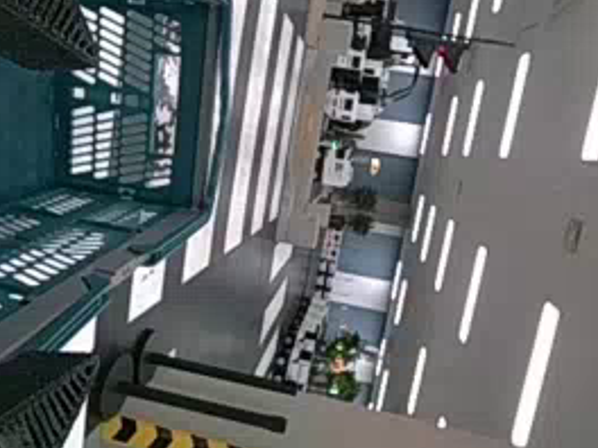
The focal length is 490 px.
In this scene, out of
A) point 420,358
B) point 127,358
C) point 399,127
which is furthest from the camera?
point 399,127

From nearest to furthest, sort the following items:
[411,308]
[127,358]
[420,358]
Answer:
[127,358] < [420,358] < [411,308]

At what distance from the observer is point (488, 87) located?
7.610 metres

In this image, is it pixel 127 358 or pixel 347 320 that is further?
pixel 347 320

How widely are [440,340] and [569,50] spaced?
4682 millimetres

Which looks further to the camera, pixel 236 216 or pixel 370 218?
pixel 370 218

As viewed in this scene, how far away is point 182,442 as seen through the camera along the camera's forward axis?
239.8cm

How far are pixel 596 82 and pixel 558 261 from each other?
1.454 m

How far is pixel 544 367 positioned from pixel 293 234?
3683 millimetres

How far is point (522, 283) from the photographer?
4.751 m

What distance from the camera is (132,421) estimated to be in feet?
8.063

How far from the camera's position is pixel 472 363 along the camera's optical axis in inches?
231.72

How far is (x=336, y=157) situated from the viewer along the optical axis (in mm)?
9136

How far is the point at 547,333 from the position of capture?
3950 millimetres

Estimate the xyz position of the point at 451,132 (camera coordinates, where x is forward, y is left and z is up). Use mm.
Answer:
(10001, -3083, 1864)

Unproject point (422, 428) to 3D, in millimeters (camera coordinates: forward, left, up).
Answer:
(2931, -720, -1203)

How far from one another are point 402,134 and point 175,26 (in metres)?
13.108

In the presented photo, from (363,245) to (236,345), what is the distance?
8.580 m

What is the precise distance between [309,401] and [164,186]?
2.753 metres

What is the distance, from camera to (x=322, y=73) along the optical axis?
732.0 cm

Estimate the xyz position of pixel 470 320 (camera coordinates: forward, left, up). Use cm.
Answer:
(632.0, -215.5, -121.7)

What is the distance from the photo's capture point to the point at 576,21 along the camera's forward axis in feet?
14.996

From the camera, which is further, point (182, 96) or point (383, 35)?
point (383, 35)
